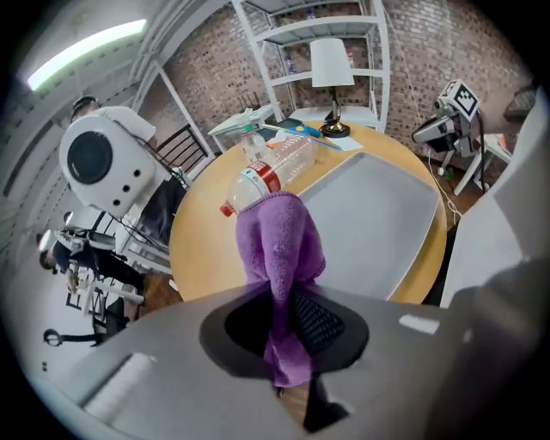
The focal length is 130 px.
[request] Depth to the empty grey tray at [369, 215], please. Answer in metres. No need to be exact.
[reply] About 0.27 metres
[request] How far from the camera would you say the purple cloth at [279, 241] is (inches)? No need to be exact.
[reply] About 4 inches
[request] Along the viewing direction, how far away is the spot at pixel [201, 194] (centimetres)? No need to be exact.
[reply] About 53 centimetres
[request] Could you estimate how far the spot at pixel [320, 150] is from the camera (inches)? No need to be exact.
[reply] About 19 inches
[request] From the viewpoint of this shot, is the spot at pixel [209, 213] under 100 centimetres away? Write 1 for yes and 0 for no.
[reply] 1
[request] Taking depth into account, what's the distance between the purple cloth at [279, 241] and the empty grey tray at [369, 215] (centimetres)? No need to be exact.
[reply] About 28 centimetres
